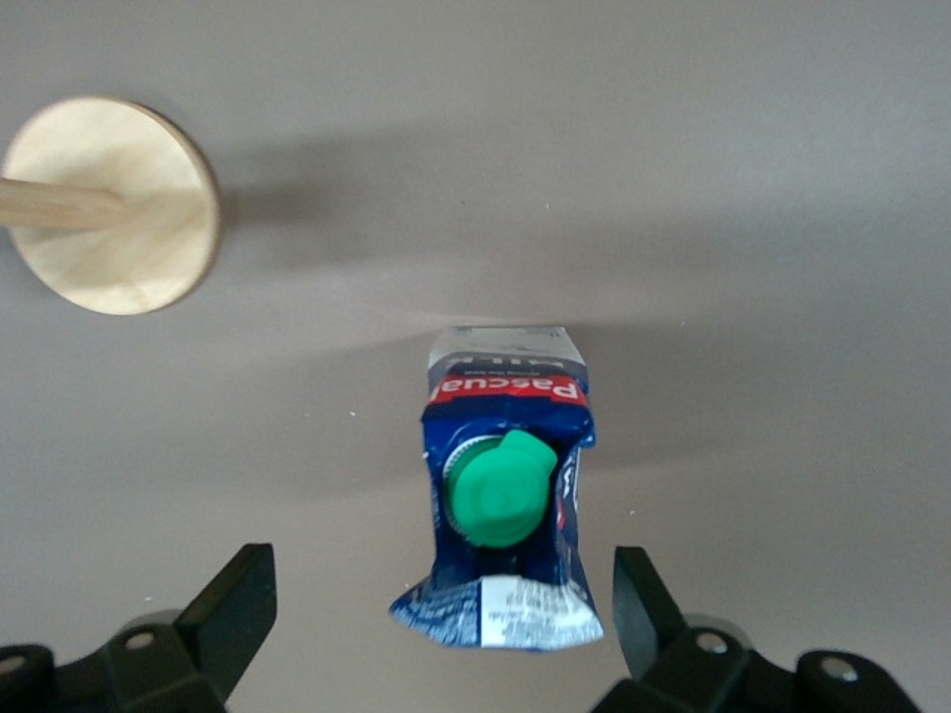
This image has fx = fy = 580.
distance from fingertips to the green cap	3.2 cm
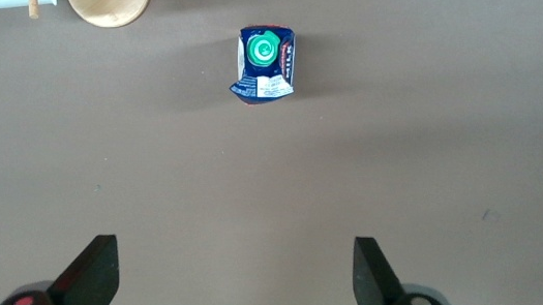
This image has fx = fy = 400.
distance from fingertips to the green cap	27.4 cm
